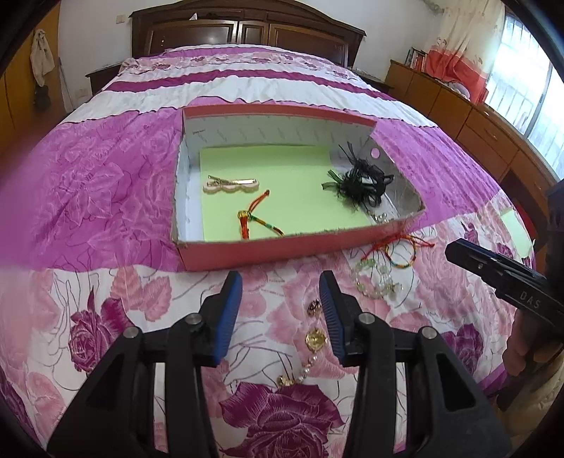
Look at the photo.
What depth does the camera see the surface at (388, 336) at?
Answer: 6.2 centimetres
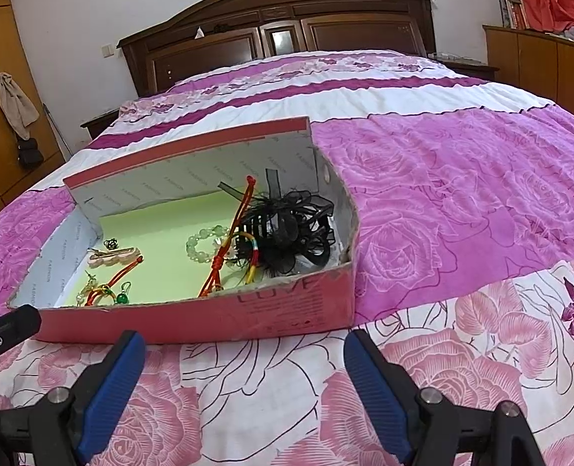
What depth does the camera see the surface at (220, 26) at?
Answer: 156.5 centimetres
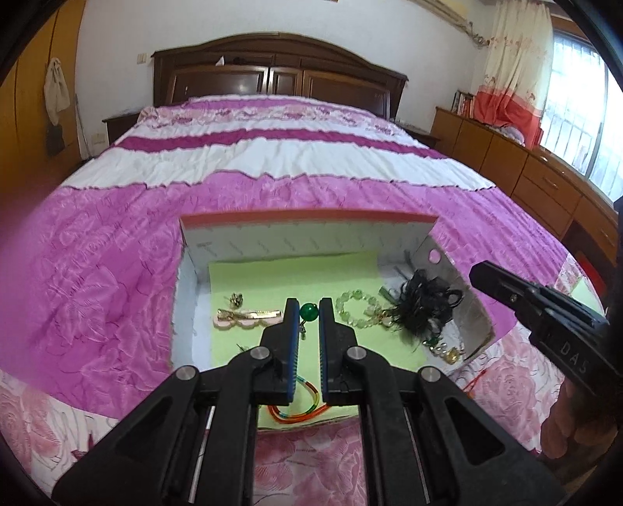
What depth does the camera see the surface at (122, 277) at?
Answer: 20.5 centimetres
